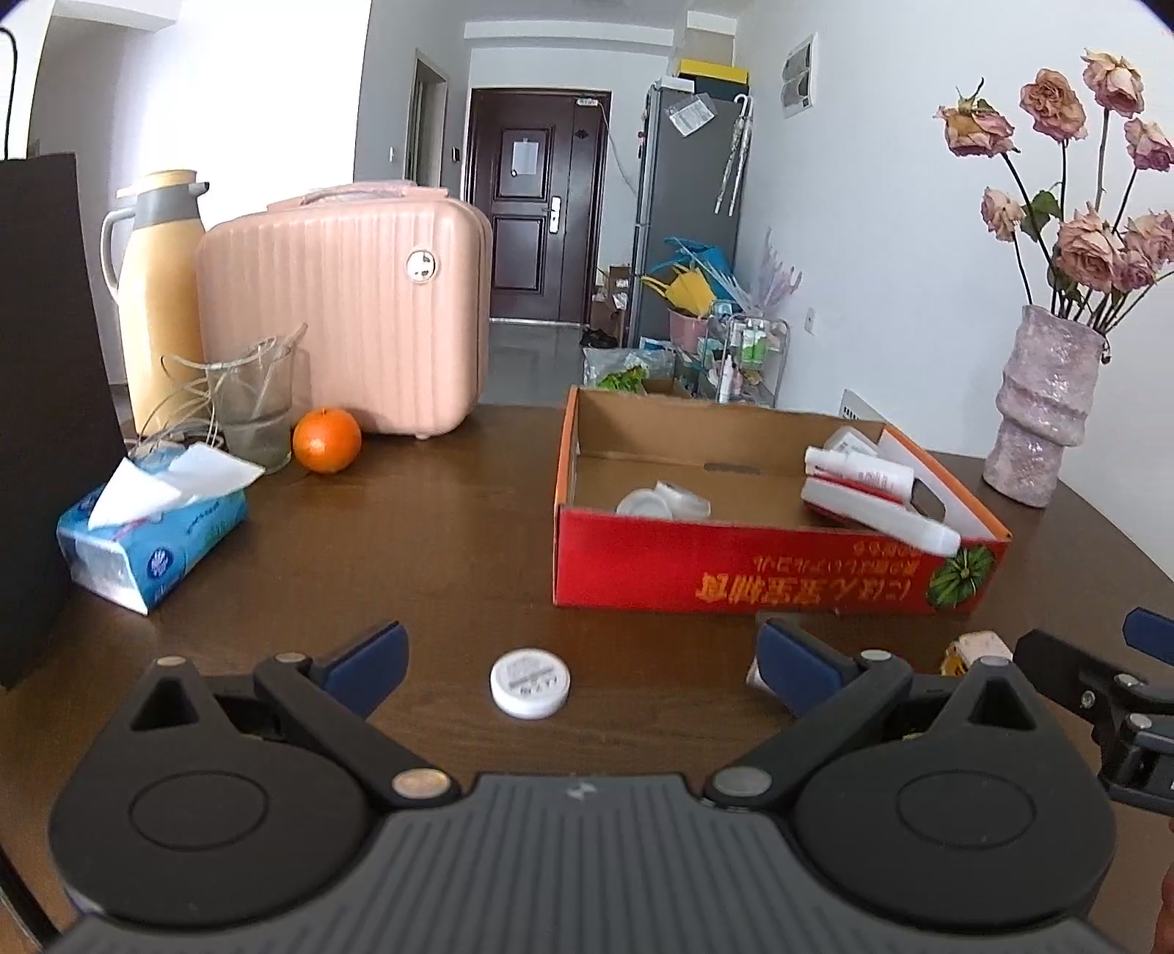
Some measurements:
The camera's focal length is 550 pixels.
From the camera's point of view, does the pink case located at x=353, y=316 need to move closer or farther to get to the red cardboard box located at x=734, y=569?
A: farther
B: closer
B: closer
Which way, right or left, should the tissue pack be shifted to be centred horizontally in the image?
A: left
B: right
B: right
left or right: which way does the red cardboard box located at x=734, y=569 go to reach the tissue pack?
A: right
B: left
B: left
In terms of the image's left and right, which way does the round white lid-like jar go to reach the yellow thermos?
A: right
B: left
B: left
If the robot picked up the tissue pack and carried it over to the round white lid-like jar, would it move up or down in the image?
A: up
B: down
B: down
If the robot picked up the tissue pack and carried it to the yellow thermos, would that object end up farther from the camera or closer to it than where it started?
A: farther
B: closer
A: farther
If the robot picked up the pink case located at x=353, y=316 and set it down at the round white lid-like jar, would the object move farther from the camera or closer to the camera?
A: closer
B: farther
A: closer
